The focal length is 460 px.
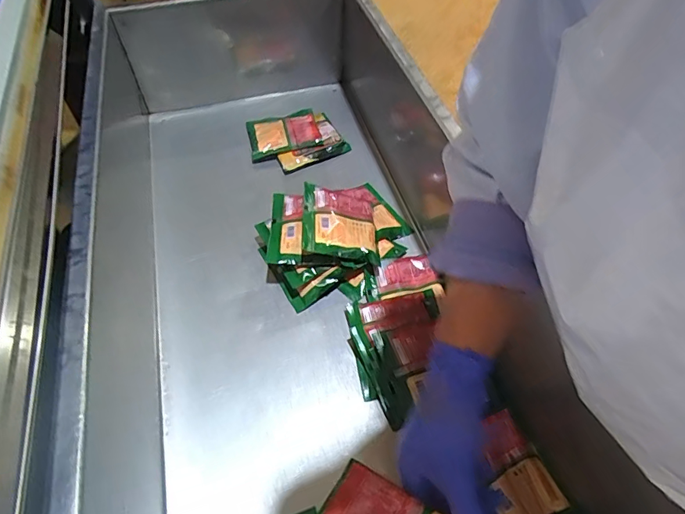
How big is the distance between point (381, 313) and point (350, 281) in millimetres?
89

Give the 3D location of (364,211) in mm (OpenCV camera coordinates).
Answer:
(37, -77, 775)

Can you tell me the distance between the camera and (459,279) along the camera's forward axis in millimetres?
372

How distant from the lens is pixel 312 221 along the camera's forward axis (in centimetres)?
73.3

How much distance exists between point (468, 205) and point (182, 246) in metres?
0.569

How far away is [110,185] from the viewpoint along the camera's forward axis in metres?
0.869

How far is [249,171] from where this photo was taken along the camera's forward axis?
0.917 m

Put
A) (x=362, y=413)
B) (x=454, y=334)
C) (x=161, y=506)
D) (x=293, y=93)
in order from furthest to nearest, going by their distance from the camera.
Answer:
(x=293, y=93) > (x=362, y=413) > (x=161, y=506) > (x=454, y=334)

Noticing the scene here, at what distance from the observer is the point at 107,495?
0.525 meters

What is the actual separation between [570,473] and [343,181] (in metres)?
0.643

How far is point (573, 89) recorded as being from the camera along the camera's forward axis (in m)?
0.186

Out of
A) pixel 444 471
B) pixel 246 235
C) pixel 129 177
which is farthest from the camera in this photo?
pixel 129 177

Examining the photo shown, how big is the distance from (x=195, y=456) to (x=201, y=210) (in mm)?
432

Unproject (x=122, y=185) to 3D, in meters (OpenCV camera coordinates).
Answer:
(-0.432, -0.140, 0.891)

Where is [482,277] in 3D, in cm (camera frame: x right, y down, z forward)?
(11.1, 1.6, 36.2)

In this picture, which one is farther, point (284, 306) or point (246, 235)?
point (246, 235)

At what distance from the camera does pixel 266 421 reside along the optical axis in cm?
63.8

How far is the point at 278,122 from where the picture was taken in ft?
3.112

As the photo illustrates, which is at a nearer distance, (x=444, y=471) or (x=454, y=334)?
(x=444, y=471)

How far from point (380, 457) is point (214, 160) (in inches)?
25.52

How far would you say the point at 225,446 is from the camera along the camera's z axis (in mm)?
616

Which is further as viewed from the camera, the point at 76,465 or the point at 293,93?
the point at 293,93

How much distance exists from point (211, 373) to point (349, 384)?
20.0cm
